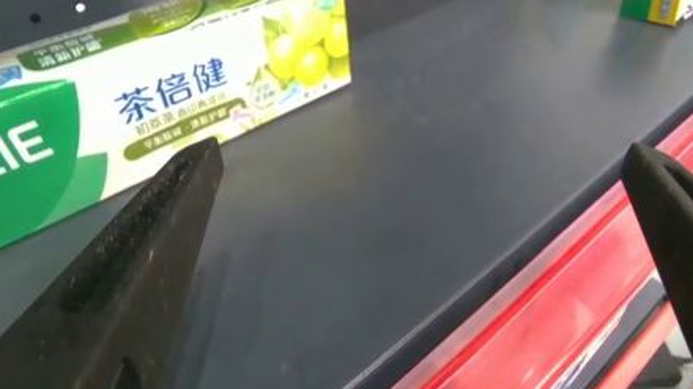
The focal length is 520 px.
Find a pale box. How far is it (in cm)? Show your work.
Location: (114, 103)
Edge pixels: (70, 32), (127, 187)
Size in the image = sqrt((127 - 70)^2 + (187 - 32)^2) = 165 px
Actual size: about 6.2 cm
Depth = focal length * actual size / size in the image = 520 * 6.2 / 165 = 19.5 cm
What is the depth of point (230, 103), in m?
0.22
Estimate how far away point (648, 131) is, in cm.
22.7
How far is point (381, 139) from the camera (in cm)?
23.1
